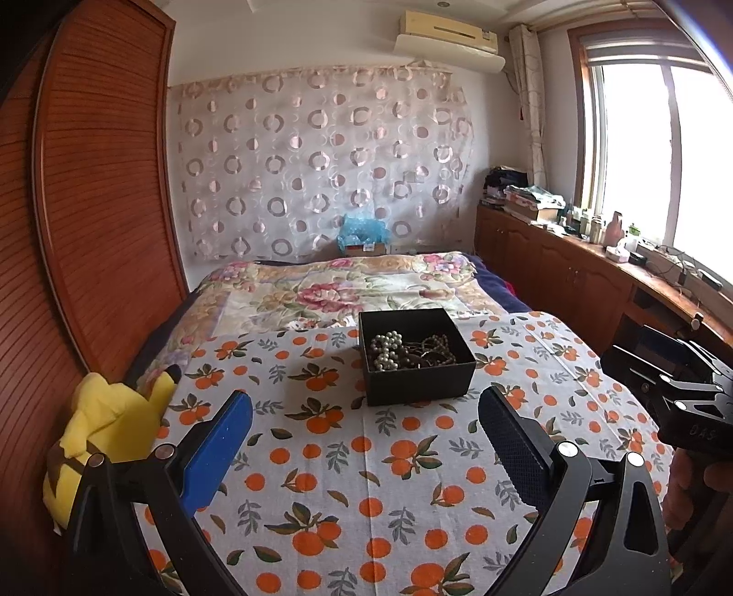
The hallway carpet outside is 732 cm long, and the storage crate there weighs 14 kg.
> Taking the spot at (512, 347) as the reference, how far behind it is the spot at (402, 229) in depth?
173.3 cm.
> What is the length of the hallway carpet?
732 cm
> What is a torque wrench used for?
It is used to tighten a bolt or nut to a set amount of turning force.
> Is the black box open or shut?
It is open.
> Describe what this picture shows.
Gripper jaws face a black box of beaded items on a fruit-patterned cloth, with a floral cover, a yellow plush toy, wooden cabinets and a bright window around it.
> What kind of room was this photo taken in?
It was taken in a bedroom with a window on the right.
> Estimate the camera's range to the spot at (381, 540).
18.2 cm.
